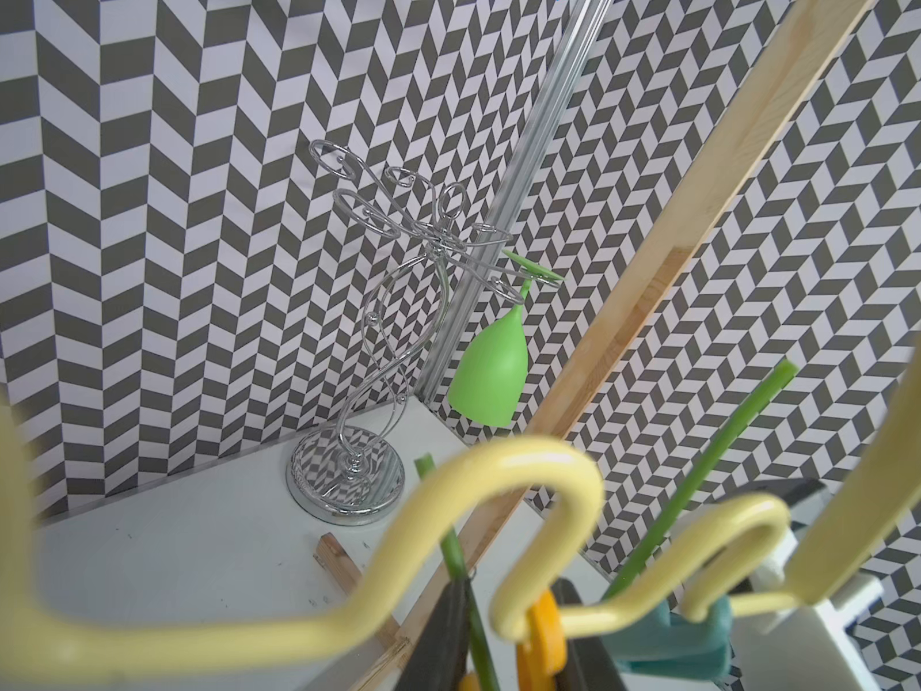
[request] how far is the orange clothespin seen at (542, 653) away from the gripper tips
[reply] 2.9 cm
